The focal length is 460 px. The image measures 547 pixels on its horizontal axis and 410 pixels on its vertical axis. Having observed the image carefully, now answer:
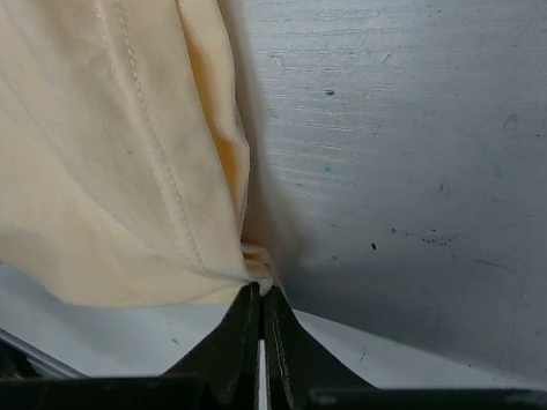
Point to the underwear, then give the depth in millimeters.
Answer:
[63, 114], 115 millimeters

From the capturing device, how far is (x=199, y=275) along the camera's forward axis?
0.140 m

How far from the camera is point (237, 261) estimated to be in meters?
0.125

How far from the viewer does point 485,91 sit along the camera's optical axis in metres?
0.079

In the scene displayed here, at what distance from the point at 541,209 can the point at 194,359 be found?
0.072 m

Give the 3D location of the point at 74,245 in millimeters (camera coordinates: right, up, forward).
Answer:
(-74, -15, 167)

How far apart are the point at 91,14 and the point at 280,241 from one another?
0.259 feet

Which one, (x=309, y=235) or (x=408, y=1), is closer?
(x=408, y=1)

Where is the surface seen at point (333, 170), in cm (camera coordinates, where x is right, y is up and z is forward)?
(1.4, 0.8, 10.9)

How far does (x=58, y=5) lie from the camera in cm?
9.8

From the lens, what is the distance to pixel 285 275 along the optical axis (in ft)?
0.489

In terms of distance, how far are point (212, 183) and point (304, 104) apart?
0.102 ft

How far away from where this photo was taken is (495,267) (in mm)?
104

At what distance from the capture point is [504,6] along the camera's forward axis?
6.9 cm

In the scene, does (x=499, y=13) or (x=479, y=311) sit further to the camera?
(x=479, y=311)

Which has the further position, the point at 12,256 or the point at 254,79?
the point at 12,256

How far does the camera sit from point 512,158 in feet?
0.277

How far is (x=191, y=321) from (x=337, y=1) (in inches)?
5.61
